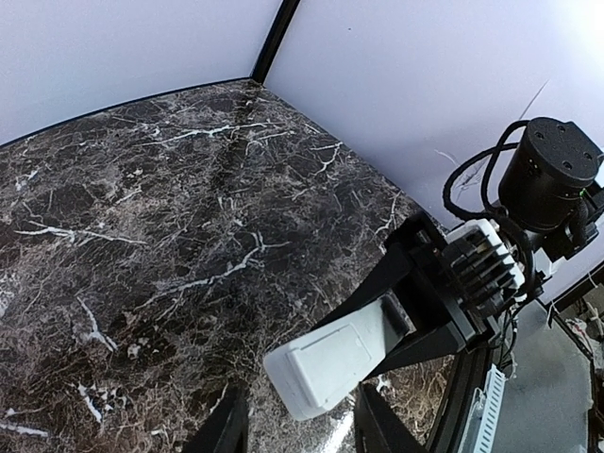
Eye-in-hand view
**Question:** What distance separates the remote control at (x=326, y=362) from the camera?
A: 138 mm B: 59 mm C: 90 mm D: 212 mm
**Answer:** A

**Question:** depth of the spot at pixel (x=126, y=381)
A: 156 mm B: 253 mm C: 96 mm
**Answer:** B

**Question:** What distance separates the spot at pixel (x=115, y=240) from the camera?
A: 342 mm B: 165 mm C: 1477 mm D: 711 mm
**Answer:** A

**Question:** What is the direct line distance between the remote control at (x=326, y=362) and the spot at pixel (x=325, y=188)?
A: 261 mm B: 148 mm C: 460 mm D: 812 mm
**Answer:** C

